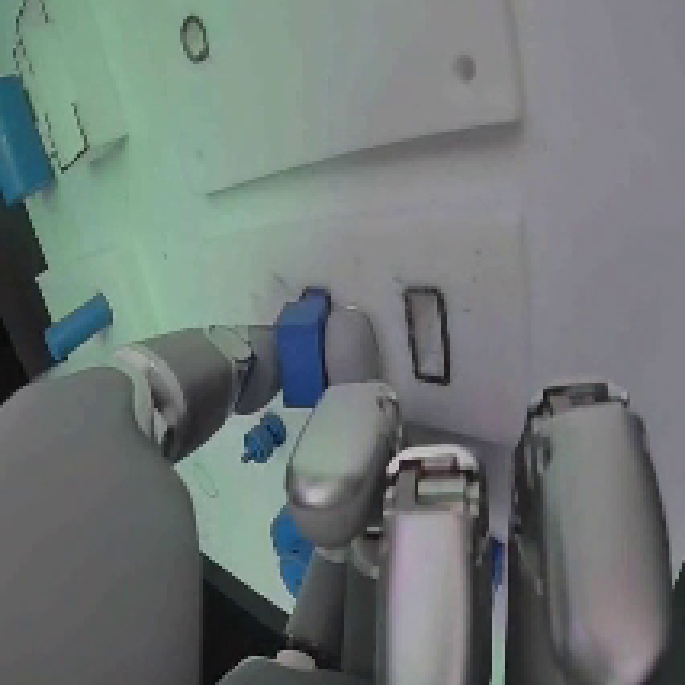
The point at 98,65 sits 0.154 meters from the camera.
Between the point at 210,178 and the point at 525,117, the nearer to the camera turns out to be the point at 525,117.
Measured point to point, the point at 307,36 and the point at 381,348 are 0.072 meters apart.
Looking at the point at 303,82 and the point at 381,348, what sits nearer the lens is the point at 303,82.
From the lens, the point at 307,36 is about 0.103 meters away.
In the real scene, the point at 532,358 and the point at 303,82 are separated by 0.083 meters, point to point.
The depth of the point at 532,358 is 0.111 meters.
